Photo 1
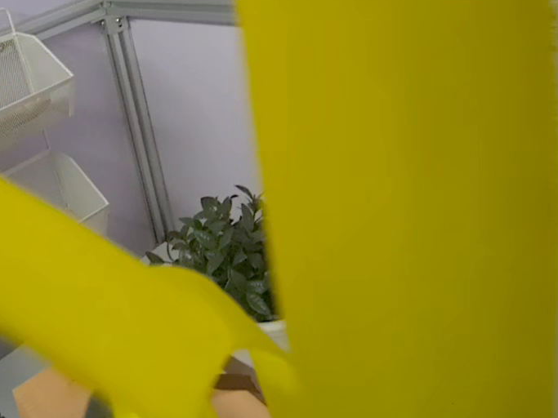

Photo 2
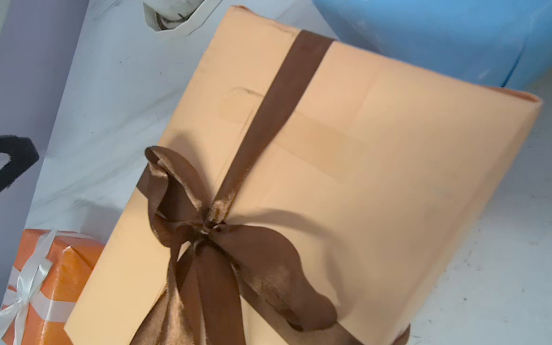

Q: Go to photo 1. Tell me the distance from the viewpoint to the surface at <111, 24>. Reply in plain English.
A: Looks like 76.7 cm.
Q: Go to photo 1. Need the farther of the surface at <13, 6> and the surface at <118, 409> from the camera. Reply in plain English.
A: The surface at <13, 6>, I'd say.
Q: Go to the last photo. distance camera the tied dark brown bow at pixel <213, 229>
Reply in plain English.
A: The camera is 15.4 cm from the tied dark brown bow at pixel <213, 229>.
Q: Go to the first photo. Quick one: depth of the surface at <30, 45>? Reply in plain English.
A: Approximately 62.8 cm.
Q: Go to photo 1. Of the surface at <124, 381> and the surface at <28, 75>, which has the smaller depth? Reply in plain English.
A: That's the surface at <124, 381>.
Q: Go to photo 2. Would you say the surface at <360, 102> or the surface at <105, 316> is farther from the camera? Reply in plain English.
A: The surface at <105, 316> is further.
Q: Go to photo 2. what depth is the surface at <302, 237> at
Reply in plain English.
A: Depth: 14.0 cm.
